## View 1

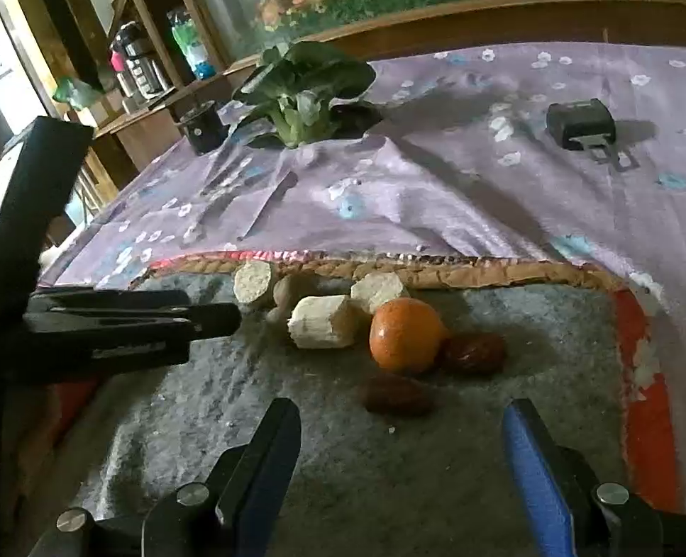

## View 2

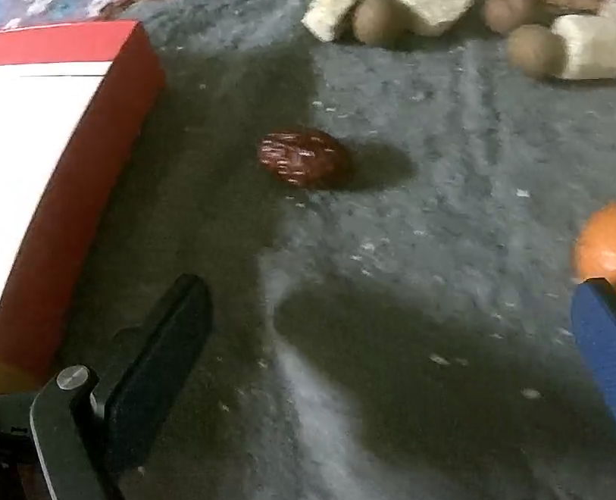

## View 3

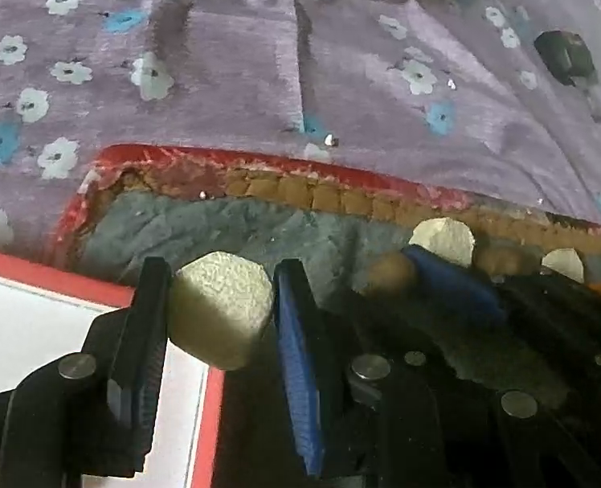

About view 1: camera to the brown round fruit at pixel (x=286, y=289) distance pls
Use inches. 10
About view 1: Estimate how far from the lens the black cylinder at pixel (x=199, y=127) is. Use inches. 23
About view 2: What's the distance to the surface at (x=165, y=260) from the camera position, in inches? 6
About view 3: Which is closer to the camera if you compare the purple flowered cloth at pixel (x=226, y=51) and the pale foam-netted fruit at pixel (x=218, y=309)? pale foam-netted fruit
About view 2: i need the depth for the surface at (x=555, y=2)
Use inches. 7
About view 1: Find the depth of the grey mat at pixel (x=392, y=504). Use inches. 6
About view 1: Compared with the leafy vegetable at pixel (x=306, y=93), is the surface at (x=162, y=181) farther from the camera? yes
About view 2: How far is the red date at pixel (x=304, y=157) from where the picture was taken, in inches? 6
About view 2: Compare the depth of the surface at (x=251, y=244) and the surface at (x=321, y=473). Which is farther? surface at (x=251, y=244)
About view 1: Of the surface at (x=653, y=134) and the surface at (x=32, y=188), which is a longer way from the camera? surface at (x=653, y=134)
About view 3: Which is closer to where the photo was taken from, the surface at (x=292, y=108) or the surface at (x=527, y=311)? surface at (x=527, y=311)
